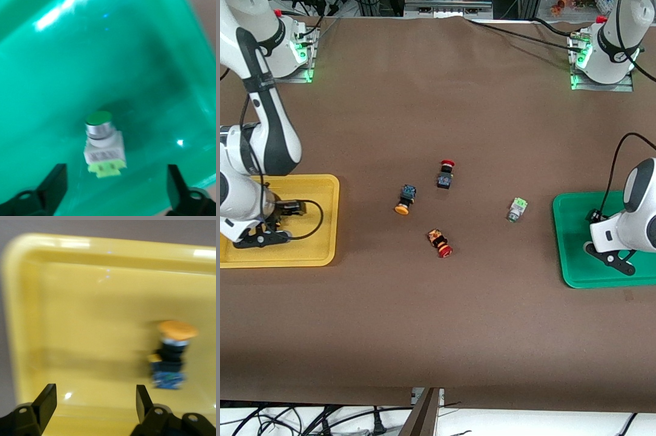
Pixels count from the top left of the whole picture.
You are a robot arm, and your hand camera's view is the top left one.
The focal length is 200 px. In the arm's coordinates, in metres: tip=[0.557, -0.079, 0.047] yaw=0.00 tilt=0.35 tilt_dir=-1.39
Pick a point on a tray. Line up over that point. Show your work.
Tray: pixel (24, 72)
Going straight down, the gripper lands at: (117, 153)
Error right in the picture ≈ -0.078 m
Error up in the picture ≈ 0.071 m
Picture right, in the arm's axes = (cos(yaw), sin(yaw)) = (cos(0.00), sin(0.00)) = (1.000, 0.000)
Picture up, in the arm's axes = (-sin(yaw), cos(yaw)) = (0.000, 1.000)
Move = error right × picture right + error up × picture up = -0.078 × (1.000, 0.000) + 0.071 × (0.000, 1.000) = (-0.078, 0.071) m
Target = tip + move = (0.557, -0.079) + (-0.078, 0.071) = (0.479, -0.008) m
Distance to move = √((-0.078)² + 0.071²) = 0.105 m
Lined up before the move (within 0.02 m)? 0.105 ≥ 0.02, so no
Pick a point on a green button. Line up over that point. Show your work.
Green button: pixel (103, 145)
Going straight down, the gripper lands at: (117, 153)
Error right in the picture ≈ -0.012 m
Error up in the picture ≈ 0.007 m
Picture right, in the arm's axes = (cos(yaw), sin(yaw)) = (cos(0.00), sin(0.00)) = (1.000, 0.000)
Picture up, in the arm's axes = (-sin(yaw), cos(yaw)) = (0.000, 1.000)
Move = error right × picture right + error up × picture up = -0.012 × (1.000, 0.000) + 0.007 × (0.000, 1.000) = (-0.012, 0.007) m
Target = tip + move = (0.557, -0.079) + (-0.012, 0.007) = (0.545, -0.072) m
Distance to move = √((-0.012)² + 0.007²) = 0.014 m
Lined up before the move (within 0.02 m)? 0.014 < 0.02, so yes
